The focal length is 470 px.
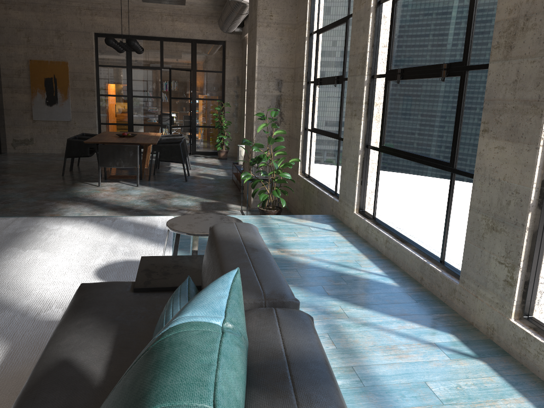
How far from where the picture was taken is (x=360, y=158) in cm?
441

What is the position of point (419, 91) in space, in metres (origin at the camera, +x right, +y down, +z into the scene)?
(1.07, -0.82, 3.42)

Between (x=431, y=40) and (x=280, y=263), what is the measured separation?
75.1 inches

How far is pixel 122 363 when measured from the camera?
1463 mm

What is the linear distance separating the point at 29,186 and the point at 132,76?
544 cm

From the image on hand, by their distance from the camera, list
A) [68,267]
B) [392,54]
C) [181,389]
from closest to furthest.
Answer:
[181,389], [68,267], [392,54]

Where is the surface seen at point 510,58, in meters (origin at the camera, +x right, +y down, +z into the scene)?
(1.20, -0.73, 2.37)

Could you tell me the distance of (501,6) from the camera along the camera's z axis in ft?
7.99

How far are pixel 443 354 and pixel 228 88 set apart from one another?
37.7ft

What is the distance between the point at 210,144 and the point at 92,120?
3.19 metres

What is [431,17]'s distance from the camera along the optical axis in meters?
3.25

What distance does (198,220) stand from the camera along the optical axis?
282 centimetres

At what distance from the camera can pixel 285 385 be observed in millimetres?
884

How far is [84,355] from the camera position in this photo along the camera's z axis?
4.92 ft

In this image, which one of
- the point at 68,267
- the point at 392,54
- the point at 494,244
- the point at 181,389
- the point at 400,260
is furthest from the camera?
the point at 392,54

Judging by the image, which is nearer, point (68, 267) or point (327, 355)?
point (327, 355)

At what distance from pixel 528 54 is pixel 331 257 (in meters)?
2.02

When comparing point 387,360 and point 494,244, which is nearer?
point 387,360

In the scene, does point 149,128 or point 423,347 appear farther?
point 149,128

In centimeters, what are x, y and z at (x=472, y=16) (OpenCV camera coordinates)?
(118, -111, 279)

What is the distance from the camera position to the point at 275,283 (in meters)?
1.36

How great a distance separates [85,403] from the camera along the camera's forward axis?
4.30ft

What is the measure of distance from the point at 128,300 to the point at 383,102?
2.87m
